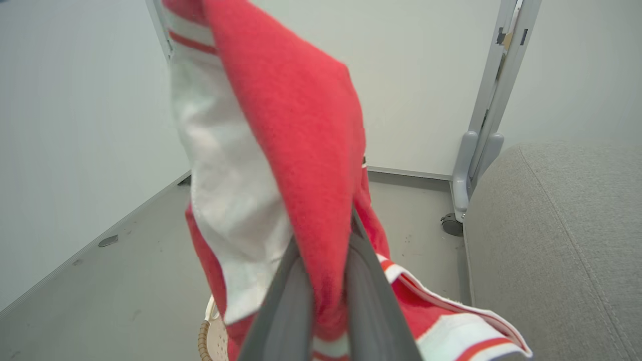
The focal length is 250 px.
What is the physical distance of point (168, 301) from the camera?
600 mm

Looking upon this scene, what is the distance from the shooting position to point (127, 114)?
695 millimetres

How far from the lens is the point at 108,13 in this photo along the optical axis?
0.602 m

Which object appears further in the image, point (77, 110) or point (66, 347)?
point (77, 110)

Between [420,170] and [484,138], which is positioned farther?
[420,170]

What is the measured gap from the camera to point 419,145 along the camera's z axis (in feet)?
2.560

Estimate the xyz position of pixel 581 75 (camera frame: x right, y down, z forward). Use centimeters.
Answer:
(62.5, -25.1, 55.3)

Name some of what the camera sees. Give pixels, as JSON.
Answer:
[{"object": "clothing", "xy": [296, 130]}]

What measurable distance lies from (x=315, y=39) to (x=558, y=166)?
2.102ft

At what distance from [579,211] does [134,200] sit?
0.999 metres

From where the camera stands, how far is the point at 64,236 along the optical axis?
602 millimetres

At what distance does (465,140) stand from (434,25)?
32.6cm

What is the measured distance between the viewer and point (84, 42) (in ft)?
1.865

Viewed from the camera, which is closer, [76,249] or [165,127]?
[76,249]

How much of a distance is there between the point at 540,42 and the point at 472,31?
0.153 m

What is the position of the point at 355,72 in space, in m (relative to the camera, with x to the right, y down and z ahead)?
(0.107, -0.320, 0.722)

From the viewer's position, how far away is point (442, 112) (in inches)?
27.80

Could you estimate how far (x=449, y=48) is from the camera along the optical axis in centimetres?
62.0
